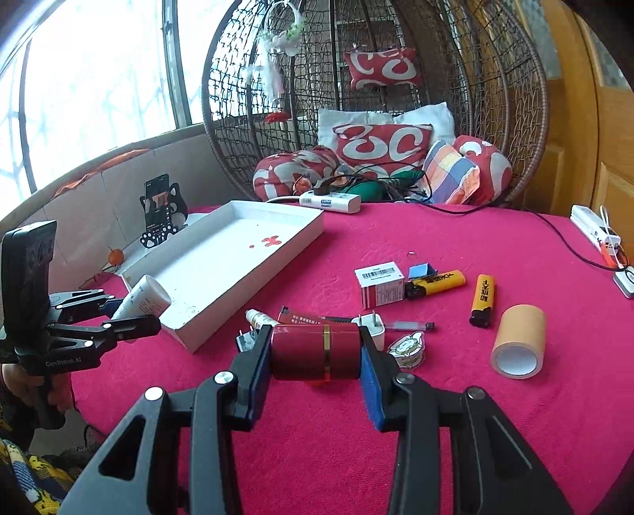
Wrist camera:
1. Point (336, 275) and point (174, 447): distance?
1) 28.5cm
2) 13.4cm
1)
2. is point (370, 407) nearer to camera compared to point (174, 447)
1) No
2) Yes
1)
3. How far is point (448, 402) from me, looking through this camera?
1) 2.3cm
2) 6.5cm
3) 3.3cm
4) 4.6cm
2)
